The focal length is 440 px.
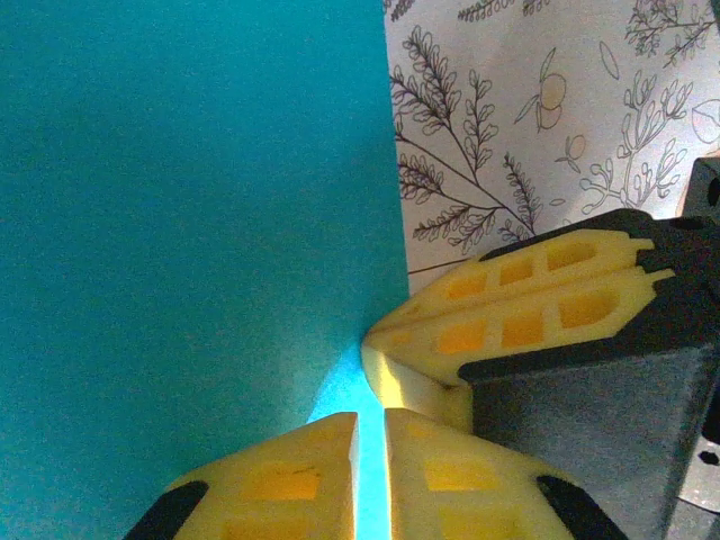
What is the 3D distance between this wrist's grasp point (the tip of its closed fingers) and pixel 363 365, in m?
0.018

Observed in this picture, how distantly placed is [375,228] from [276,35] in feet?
0.142

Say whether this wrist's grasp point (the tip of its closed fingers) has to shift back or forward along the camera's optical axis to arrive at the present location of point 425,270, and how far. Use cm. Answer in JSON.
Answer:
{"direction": "forward", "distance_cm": 1.8}

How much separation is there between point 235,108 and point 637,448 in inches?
3.30

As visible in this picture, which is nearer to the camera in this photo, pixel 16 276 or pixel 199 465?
pixel 16 276

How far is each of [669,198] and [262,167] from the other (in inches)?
6.07

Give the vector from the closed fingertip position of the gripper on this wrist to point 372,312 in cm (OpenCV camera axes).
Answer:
(0.0, -2.4, 1.3)

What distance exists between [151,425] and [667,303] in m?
0.088

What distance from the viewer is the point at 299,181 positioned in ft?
0.271

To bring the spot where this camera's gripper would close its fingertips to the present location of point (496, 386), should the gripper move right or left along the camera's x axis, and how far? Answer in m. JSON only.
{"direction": "right", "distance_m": 0.020}

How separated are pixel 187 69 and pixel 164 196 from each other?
0.75 inches

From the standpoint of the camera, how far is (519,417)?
72 millimetres

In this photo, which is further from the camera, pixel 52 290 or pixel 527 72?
pixel 527 72

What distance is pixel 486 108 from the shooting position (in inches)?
4.02

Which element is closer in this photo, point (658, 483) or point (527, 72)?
point (658, 483)

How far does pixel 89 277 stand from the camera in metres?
0.064

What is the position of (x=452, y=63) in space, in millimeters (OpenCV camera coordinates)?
(19, -44, 93)

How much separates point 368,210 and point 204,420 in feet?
0.176

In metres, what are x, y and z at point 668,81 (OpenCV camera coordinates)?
(0.093, -0.058, 0.133)

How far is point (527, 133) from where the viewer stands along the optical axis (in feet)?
0.366

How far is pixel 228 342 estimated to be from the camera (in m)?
0.082

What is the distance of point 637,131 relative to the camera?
0.441 feet

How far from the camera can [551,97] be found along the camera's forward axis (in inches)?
4.38

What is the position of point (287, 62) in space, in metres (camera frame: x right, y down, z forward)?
(-0.013, -0.035, 0.073)

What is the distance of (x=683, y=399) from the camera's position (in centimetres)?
6.2
